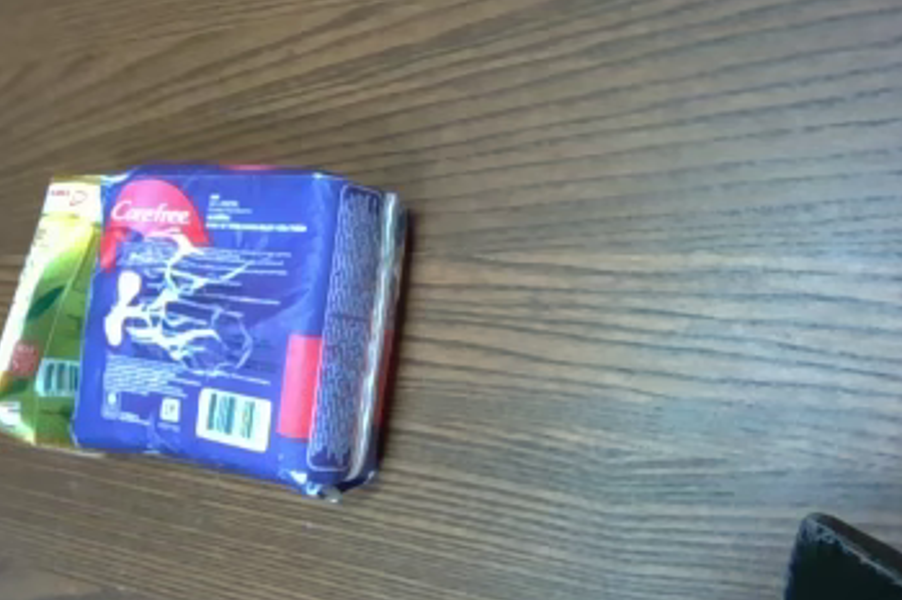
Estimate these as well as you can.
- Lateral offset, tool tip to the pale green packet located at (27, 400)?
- Left: 157 mm
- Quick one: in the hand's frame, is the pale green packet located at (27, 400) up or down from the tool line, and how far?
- Down: 143 mm
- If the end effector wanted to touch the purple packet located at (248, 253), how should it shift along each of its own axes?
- Left: 51 mm / down: 65 mm / forward: 226 mm
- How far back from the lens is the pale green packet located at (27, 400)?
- About 372 mm
